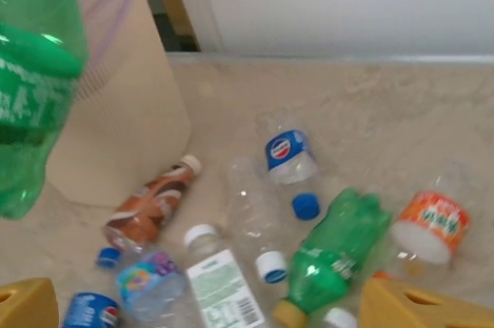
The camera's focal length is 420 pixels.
- Suppose the image is cut in two down the middle and only the right piece is saved. Is the green bottle @ (335, 250) in the saved piece?
A: yes
B: no
- A: yes
- If a cursor moved straight across the picture from left to right, would it pass the green bottle @ (335, 250) before the red-labelled bottle @ (138, 220)?
A: no
B: yes
- A: no
